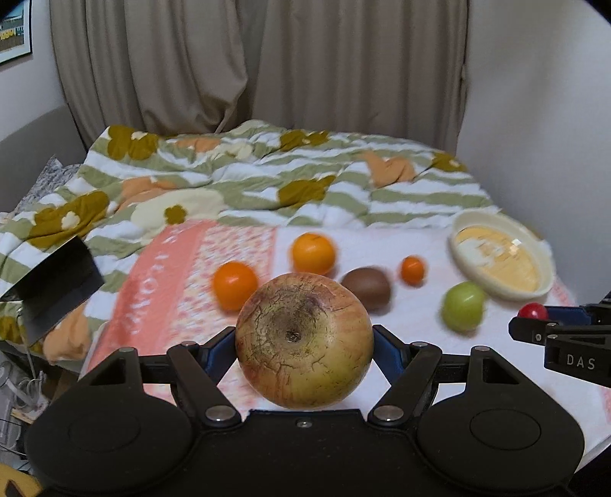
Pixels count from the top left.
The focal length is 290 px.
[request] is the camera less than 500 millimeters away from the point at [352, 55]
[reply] Nope
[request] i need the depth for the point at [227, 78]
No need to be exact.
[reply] Approximately 106 centimeters.
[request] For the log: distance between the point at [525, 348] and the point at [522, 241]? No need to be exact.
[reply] Best guess: 23 centimeters.
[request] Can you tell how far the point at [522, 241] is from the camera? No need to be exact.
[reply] Close to 40 centimeters.
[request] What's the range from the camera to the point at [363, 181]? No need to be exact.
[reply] Estimated at 85 centimeters.
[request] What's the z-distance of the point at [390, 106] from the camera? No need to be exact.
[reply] The camera is 129 centimeters from the point at [390, 106].
